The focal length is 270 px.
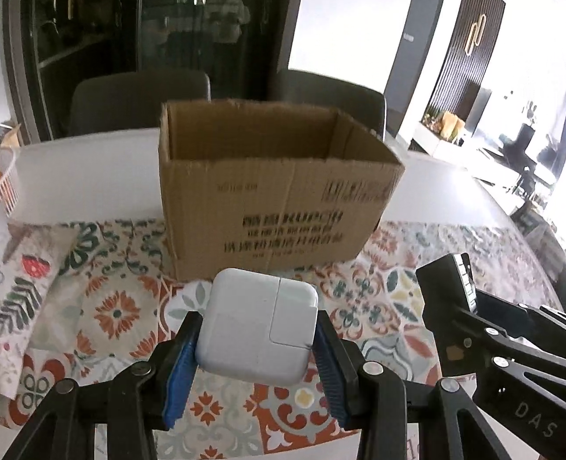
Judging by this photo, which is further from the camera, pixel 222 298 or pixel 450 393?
pixel 222 298

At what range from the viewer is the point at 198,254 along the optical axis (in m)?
0.251

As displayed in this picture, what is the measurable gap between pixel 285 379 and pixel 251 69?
60.13 inches

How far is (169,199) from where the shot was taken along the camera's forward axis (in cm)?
19.6

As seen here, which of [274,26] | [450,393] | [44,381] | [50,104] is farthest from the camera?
[50,104]

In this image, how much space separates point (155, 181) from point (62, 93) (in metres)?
1.954

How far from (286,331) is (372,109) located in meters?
0.855

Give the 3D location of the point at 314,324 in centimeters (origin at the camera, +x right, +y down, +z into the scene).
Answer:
(1.3, 3.7, 10.1)

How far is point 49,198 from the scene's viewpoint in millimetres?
325

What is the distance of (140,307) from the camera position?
0.250m

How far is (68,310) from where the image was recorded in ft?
0.726

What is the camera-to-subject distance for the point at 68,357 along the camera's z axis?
7.38 inches

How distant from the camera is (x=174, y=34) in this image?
1.035 meters

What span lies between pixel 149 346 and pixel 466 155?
3.108 m

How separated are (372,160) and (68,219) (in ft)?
1.397

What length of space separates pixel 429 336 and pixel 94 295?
0.415m

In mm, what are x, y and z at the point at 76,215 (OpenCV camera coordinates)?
(-303, -28, 316)

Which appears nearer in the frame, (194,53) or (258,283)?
(258,283)

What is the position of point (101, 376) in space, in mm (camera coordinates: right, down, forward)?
(-171, 138, 188)

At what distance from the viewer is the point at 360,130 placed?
31.9 cm

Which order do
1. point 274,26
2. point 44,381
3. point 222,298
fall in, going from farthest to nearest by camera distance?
point 274,26, point 44,381, point 222,298

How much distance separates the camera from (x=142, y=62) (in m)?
1.093
